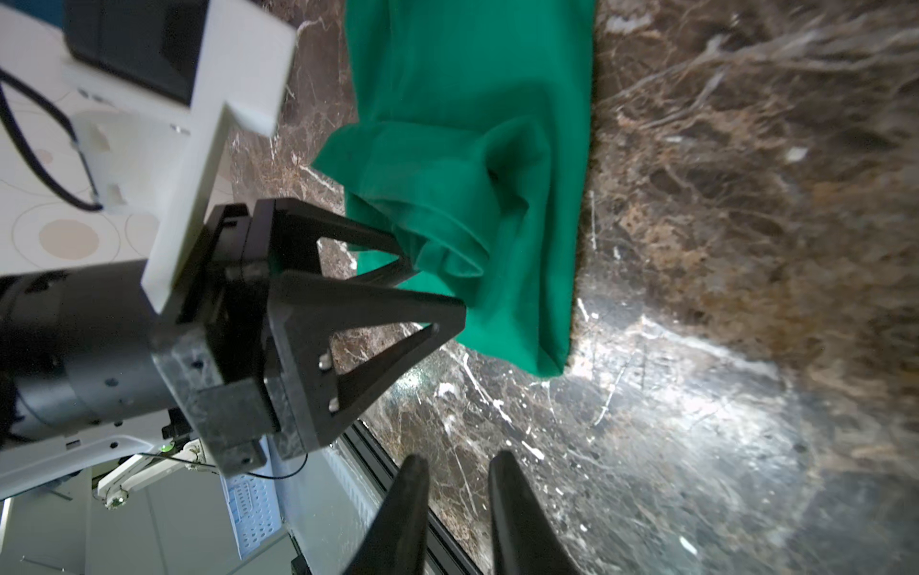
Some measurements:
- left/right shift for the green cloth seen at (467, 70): Right by 0.3 cm
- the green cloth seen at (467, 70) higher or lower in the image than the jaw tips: Higher
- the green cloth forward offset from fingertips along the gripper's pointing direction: 12.2 cm
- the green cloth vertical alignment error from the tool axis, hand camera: Up by 10.5 cm
